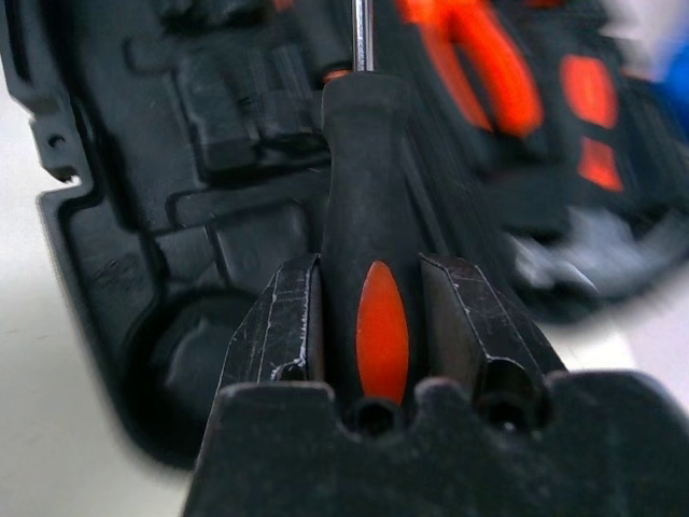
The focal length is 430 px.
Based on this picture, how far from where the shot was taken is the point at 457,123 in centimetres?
17.3

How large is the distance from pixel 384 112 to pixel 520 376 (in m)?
0.07

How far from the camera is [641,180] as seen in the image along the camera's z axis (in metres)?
0.19

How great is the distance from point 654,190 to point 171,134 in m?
0.21

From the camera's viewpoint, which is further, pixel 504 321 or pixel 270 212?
pixel 270 212

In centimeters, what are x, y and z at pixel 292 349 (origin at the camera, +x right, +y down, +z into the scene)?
(-0.7, 1.4, 6.4)

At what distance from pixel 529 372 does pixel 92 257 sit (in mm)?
127

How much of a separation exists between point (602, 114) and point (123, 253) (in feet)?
0.68

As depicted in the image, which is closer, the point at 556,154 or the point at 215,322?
the point at 215,322

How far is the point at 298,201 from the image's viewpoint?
154mm

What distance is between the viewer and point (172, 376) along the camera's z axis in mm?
130

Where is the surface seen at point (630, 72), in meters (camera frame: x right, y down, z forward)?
(0.140, -0.089, 0.204)

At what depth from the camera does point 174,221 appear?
0.470 ft

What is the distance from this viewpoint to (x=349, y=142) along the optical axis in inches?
4.21

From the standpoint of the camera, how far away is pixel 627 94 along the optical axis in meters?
0.20

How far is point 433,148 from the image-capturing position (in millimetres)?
167

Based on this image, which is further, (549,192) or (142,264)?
(549,192)

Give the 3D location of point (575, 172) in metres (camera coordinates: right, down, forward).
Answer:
(0.101, -0.036, 0.182)

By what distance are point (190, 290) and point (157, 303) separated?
11 millimetres

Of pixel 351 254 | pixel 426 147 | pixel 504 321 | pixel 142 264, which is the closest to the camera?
pixel 504 321

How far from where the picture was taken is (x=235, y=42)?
16.6cm

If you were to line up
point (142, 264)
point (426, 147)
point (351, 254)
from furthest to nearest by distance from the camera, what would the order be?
point (426, 147) → point (142, 264) → point (351, 254)
